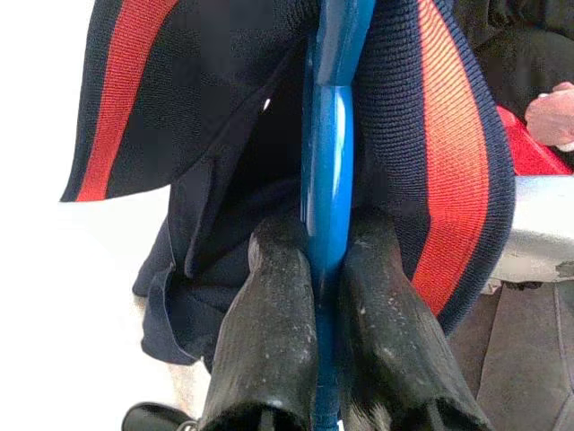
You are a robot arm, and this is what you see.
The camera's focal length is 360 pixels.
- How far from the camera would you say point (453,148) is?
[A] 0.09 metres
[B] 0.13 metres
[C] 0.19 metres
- A
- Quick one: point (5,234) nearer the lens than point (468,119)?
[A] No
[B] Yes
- A
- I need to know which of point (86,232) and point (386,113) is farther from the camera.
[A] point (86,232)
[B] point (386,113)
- A
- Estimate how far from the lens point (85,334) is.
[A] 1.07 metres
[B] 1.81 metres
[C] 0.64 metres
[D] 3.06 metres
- C
